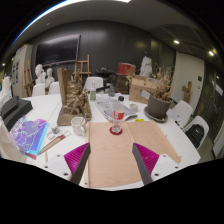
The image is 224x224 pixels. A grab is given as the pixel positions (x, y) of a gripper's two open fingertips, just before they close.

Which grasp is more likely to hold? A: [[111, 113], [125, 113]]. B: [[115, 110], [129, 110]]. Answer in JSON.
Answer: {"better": "A", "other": "finger_hits_object"}

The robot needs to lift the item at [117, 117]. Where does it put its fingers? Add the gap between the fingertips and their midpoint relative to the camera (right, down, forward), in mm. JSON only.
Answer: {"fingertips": [[111, 110], [124, 110]], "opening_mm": 85, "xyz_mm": [33, -7, 534]}

